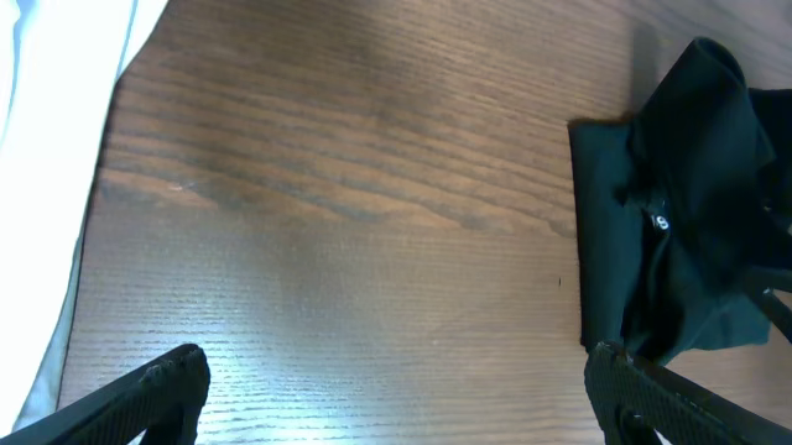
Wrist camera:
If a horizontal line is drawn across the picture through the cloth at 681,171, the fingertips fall below it.
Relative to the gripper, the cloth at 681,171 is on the right.
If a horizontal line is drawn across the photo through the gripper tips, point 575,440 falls below it.
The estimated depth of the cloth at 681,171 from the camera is 31.8 cm.
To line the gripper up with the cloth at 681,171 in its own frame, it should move 22.5 cm right and 3.1 cm down.
